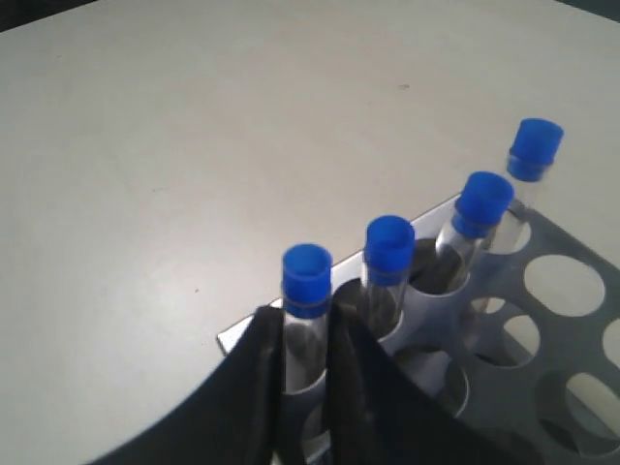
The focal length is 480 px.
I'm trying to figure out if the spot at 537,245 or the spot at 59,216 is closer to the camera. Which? the spot at 537,245
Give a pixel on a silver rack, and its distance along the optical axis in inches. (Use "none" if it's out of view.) 572,339, 5.1in
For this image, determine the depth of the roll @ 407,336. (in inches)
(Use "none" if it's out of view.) none
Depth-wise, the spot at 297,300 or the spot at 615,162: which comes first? the spot at 297,300
